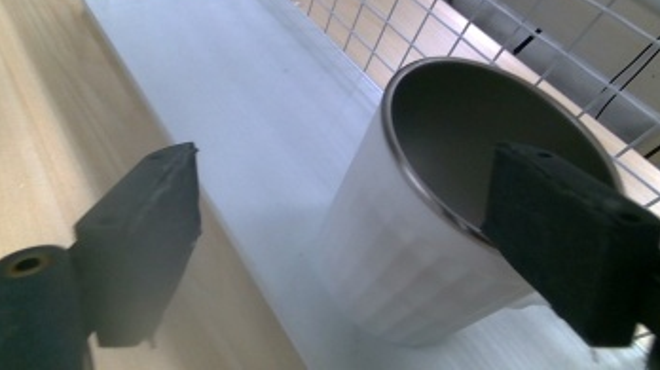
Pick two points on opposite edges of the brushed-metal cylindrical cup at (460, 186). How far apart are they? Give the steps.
Actual size ≈ 12.4 cm
Edges: (353, 320), (538, 89)
Size in the image = sqrt((538 - 353)^2 + (320 - 89)^2) = 296 px
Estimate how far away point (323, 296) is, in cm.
19.3
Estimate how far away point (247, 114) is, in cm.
25.7
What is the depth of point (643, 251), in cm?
6.5
